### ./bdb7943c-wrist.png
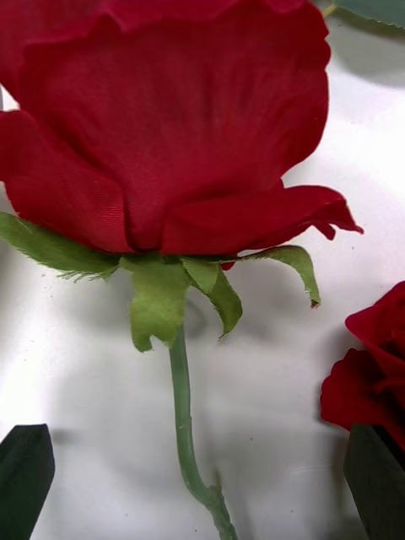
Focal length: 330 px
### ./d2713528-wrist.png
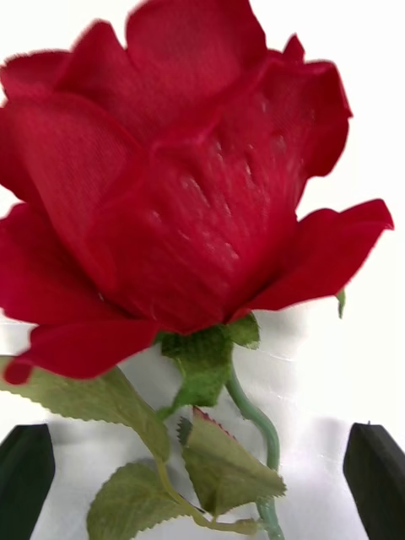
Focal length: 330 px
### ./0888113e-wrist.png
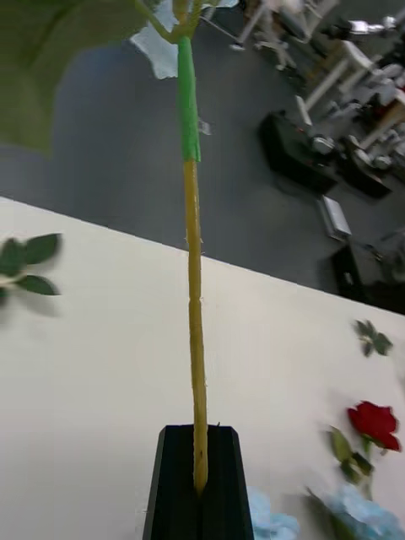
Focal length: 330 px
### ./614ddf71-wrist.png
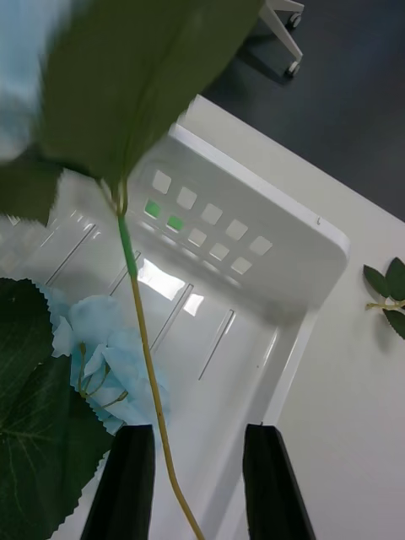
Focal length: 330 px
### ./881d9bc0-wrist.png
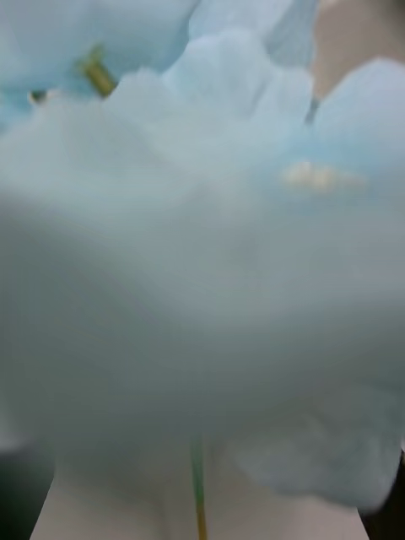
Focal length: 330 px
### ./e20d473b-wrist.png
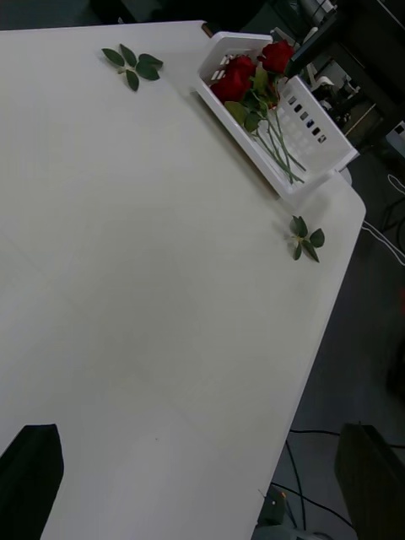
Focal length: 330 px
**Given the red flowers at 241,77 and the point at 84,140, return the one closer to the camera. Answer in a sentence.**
I'd say the point at 84,140.

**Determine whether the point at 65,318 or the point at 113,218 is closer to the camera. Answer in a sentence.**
Pretty sure it's the point at 65,318.

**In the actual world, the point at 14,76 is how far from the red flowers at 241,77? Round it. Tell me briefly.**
Roughly 18in in a straight line.

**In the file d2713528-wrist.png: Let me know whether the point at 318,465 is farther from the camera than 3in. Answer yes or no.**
Yes.

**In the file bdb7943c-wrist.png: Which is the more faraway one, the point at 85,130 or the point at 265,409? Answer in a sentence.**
The point at 265,409 is the more distant one.

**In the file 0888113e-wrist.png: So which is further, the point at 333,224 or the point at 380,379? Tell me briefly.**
The point at 333,224, I'd say.

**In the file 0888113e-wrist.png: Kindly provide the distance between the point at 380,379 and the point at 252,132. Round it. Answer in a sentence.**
It comes to 104in.

